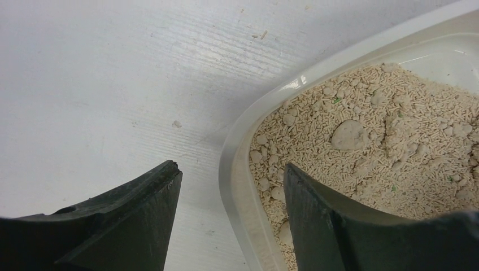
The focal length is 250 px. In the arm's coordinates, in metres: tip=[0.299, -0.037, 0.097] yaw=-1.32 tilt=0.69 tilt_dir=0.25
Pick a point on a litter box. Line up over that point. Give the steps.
Litter box: pixel (431, 44)
Going straight down, the gripper lands at: (233, 141)
Gap right in the image ≈ 0.174 m
Gap up in the image ≈ 0.087 m
Image right, in the arm's axes = (cos(yaw), sin(yaw)) = (cos(-1.32), sin(-1.32)) = (0.248, -0.969)
Image up, in the arm's axes = (-sin(yaw), cos(yaw)) = (0.969, 0.248)
Move = gap right · image right + gap up · image up = 0.174 · (0.248, -0.969) + 0.087 · (0.969, 0.248) = (0.127, -0.147) m
New position = tip + move = (0.299, -0.037) + (0.127, -0.147) = (0.426, -0.184) m
Distance to move = √(0.127² + (-0.147)²) = 0.194 m
Lined up already (within 0.02 m)? 0.194 ≥ 0.02, so no
